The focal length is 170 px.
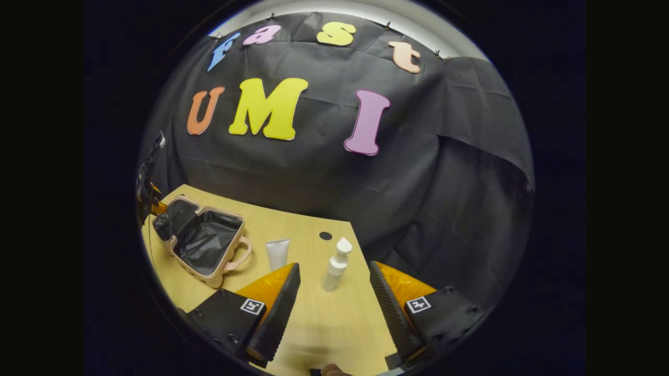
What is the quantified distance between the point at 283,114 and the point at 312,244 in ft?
2.105

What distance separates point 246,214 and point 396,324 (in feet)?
2.535

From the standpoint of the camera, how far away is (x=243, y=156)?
69.8 centimetres

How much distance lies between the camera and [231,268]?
36.4 cm

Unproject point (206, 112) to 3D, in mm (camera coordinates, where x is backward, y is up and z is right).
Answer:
(-576, 536, -648)

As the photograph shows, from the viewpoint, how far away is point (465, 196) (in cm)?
64.8

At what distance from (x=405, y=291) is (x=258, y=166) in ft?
2.589

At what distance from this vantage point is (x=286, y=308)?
0.091 m

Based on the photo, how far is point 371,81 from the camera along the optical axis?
0.587 metres

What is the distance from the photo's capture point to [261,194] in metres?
0.792

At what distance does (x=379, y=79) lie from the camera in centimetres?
57.9

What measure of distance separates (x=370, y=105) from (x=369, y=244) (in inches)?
33.89

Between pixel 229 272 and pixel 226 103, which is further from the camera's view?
pixel 226 103

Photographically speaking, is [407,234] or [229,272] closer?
[229,272]

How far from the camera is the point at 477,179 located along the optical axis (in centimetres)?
58.7

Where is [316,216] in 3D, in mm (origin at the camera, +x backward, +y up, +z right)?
(-882, -75, -80)

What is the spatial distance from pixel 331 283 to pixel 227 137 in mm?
815

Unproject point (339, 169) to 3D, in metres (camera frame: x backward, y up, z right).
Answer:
(-0.775, 0.180, 0.032)

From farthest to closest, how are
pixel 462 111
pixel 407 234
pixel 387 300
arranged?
pixel 407 234 → pixel 462 111 → pixel 387 300

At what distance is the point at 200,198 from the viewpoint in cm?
68.5

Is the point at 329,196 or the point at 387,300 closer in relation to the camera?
the point at 387,300

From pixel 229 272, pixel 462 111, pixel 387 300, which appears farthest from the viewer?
pixel 462 111

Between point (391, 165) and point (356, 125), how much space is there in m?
0.278
